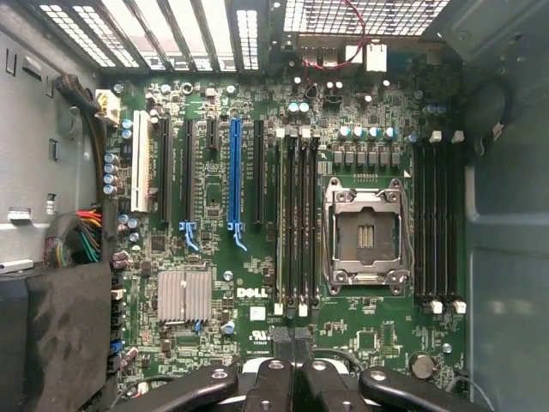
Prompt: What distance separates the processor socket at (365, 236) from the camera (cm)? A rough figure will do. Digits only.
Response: 30

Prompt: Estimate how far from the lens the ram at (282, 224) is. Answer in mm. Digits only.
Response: 298

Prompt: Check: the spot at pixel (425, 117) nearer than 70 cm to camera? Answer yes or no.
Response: yes

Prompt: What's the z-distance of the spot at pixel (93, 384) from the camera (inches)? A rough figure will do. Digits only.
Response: 10

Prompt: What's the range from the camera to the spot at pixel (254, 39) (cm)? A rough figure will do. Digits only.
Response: 25

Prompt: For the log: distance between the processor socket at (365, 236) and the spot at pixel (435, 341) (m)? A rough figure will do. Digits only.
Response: 0.11

